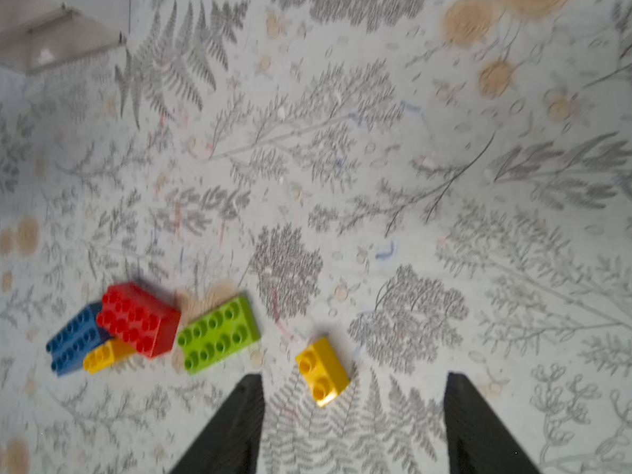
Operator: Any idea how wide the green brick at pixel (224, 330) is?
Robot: I'd estimate 0.032 m.
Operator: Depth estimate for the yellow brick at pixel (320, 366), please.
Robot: Depth: 0.217 m.
